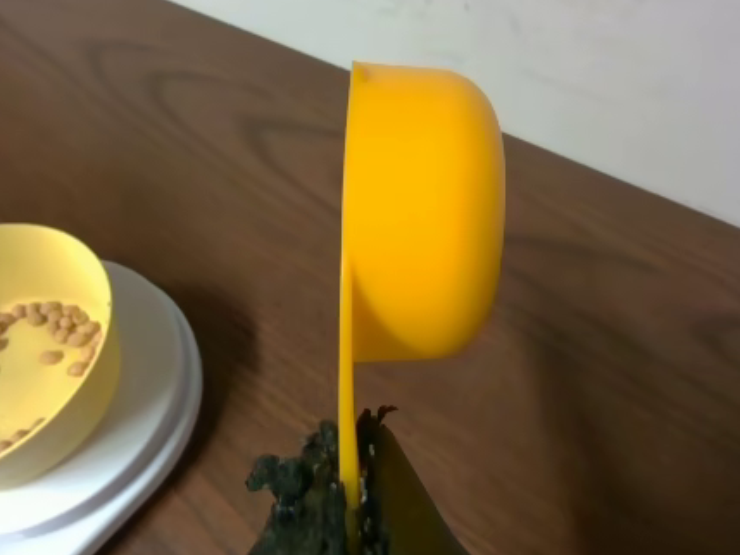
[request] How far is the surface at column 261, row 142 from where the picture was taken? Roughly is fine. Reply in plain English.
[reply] Looking through the camera, the surface at column 261, row 142 is about 42cm away.
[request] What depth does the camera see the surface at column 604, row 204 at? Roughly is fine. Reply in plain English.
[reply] From where the picture was taken, the surface at column 604, row 204 is about 38cm away.
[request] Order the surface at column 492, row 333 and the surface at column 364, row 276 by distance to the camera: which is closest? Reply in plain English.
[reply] Comparing the surface at column 492, row 333 with the surface at column 364, row 276, the nearer to the camera is the surface at column 364, row 276.
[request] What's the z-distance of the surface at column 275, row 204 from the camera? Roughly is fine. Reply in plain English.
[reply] From where the picture was taken, the surface at column 275, row 204 is about 38cm away.
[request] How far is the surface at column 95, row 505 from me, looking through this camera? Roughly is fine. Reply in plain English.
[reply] The distance from the camera to the surface at column 95, row 505 is 23cm.
